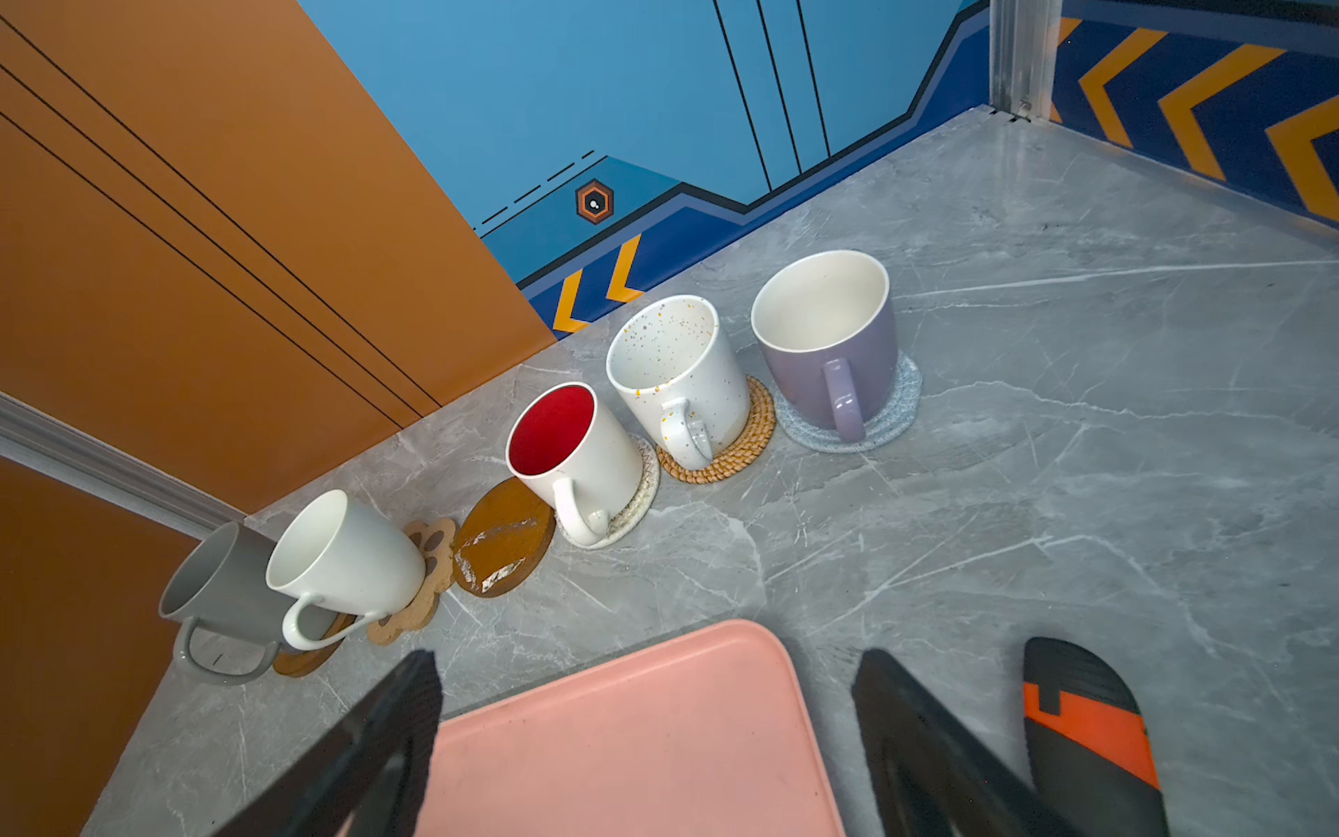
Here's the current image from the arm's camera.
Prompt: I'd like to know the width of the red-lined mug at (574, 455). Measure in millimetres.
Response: About 78 mm across.

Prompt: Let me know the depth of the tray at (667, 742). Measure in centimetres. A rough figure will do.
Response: The depth is 27 cm.

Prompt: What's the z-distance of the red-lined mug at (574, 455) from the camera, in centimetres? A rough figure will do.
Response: Looks like 33 cm.

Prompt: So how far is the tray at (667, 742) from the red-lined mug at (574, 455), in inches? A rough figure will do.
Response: roughly 7 in

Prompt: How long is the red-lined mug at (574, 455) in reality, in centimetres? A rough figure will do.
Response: Approximately 11 cm.

